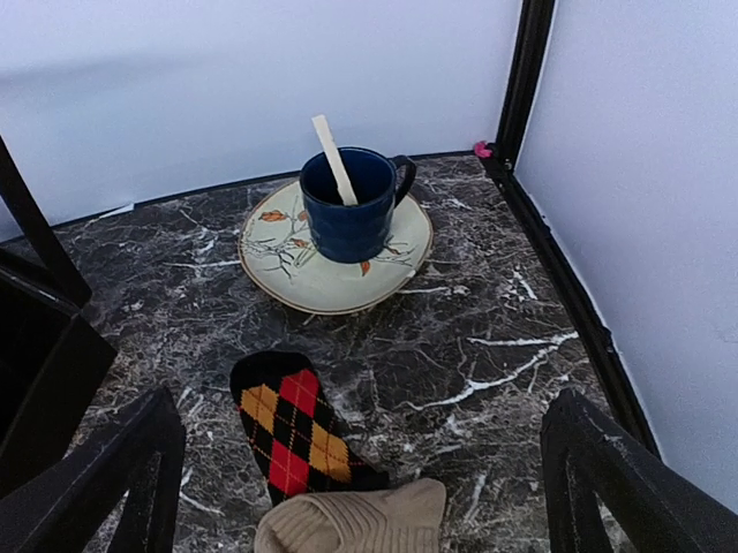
[request] what's the x/y/z offset of the bare marble from the fingertips in inches? camera axes: x right, y down, z forward
[reply] (2.9, 2.4, 10.0)
